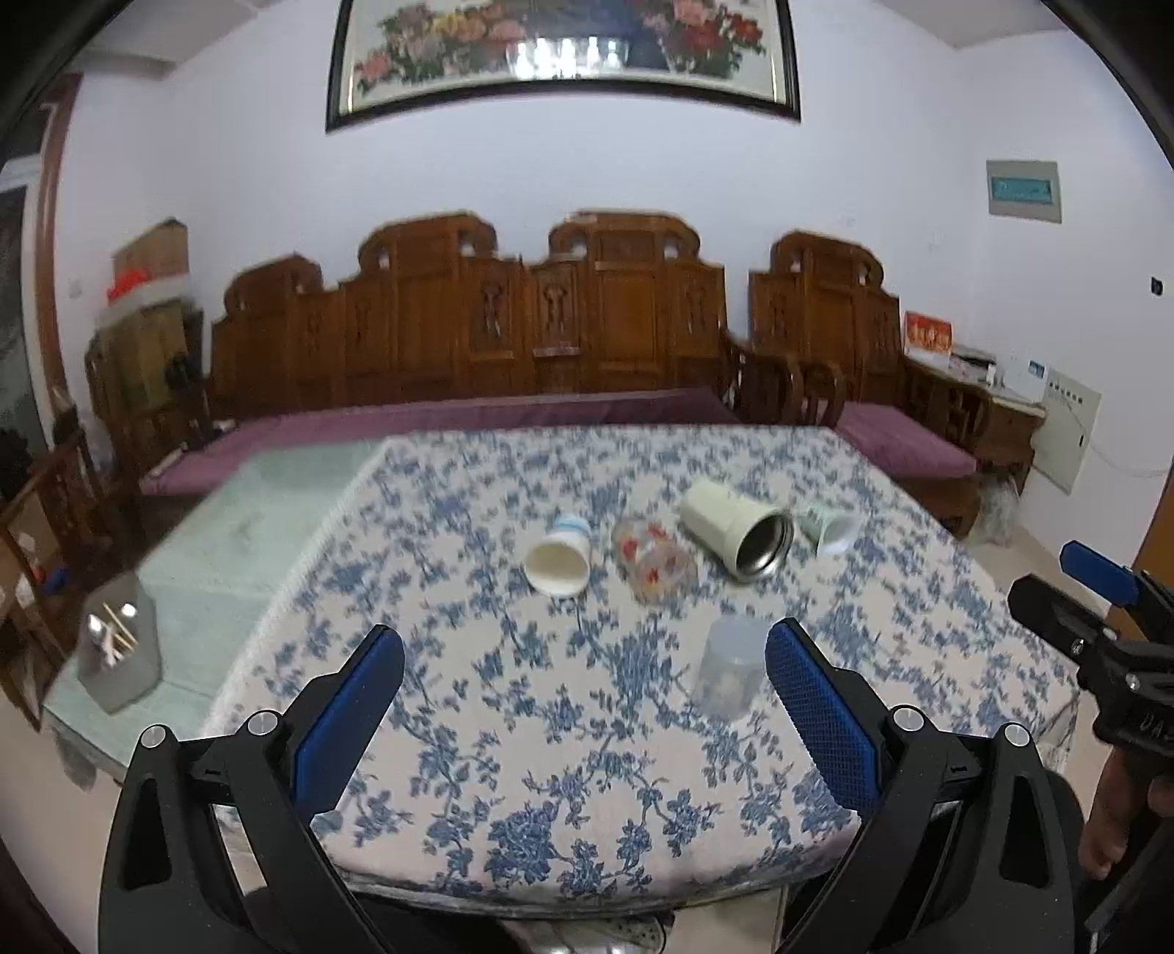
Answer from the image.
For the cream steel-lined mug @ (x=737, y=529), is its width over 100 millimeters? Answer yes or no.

no

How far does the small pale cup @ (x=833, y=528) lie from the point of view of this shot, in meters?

Close to 0.53 meters.

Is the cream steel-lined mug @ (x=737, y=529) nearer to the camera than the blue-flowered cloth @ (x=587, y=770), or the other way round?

The closer one is the blue-flowered cloth.

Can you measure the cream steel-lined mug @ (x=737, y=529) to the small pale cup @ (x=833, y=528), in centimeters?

About 17 centimeters apart.

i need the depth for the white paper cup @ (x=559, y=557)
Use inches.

Roughly 19 inches from the viewpoint.

